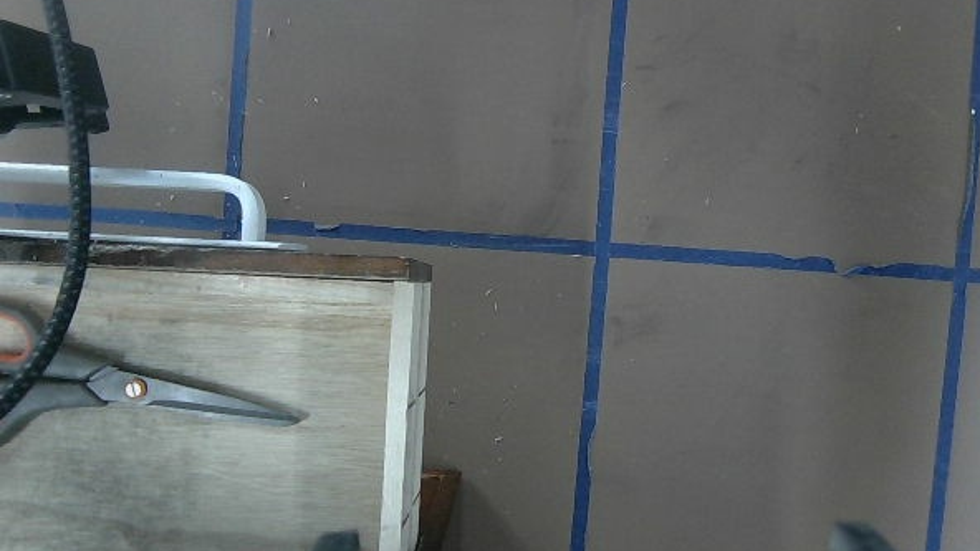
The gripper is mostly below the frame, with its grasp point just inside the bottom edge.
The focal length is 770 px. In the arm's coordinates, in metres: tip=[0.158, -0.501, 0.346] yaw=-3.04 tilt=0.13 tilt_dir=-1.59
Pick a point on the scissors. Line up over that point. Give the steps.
Scissors: at (78, 378)
Where the gripper would land: (549, 368)
Gap right in the image ≈ -0.232 m
Gap up in the image ≈ 0.016 m
Image right, in the arm's axes = (cos(yaw), sin(yaw)) = (cos(-3.04), sin(-3.04)) = (-0.995, -0.101)
Image up, in the arm's axes = (-sin(yaw), cos(yaw)) = (0.101, -0.995)
Move = gap right × image right + gap up × image up = -0.232 × (-0.995, -0.101) + 0.016 × (0.101, -0.995) = (0.232, 0.008) m
New position = tip + move = (0.158, -0.501) + (0.232, 0.008) = (0.390, -0.493) m
Distance to move = √(0.232² + 0.008²) = 0.232 m
Lined up already (within 0.02 m)? 0.232 ≥ 0.02, so no
